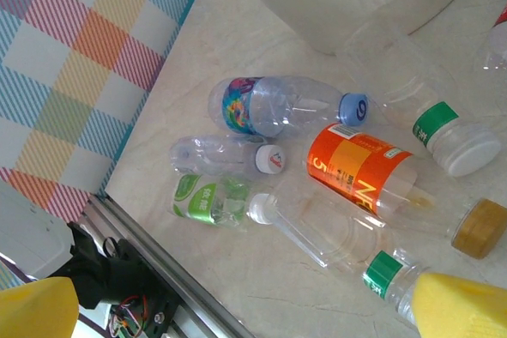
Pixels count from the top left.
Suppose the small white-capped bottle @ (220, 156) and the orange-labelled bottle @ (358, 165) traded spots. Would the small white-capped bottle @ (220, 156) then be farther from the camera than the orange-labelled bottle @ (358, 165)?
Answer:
no
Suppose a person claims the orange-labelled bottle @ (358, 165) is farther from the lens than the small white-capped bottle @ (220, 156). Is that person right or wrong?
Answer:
wrong
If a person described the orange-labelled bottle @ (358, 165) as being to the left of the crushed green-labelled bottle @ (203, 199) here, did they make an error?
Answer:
yes
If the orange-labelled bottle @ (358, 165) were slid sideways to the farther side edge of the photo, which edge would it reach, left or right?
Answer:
left
